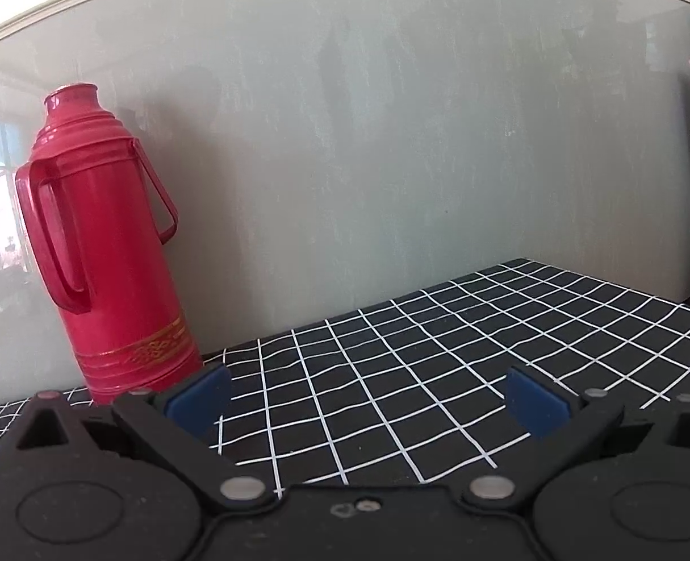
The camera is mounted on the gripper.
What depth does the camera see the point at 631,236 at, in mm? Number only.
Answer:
704
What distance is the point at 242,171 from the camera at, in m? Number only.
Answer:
0.520
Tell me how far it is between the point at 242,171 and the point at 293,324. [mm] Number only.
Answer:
216
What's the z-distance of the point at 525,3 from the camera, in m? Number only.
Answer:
0.557
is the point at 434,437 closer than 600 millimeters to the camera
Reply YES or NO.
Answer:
YES
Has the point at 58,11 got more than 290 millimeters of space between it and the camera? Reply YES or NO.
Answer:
YES
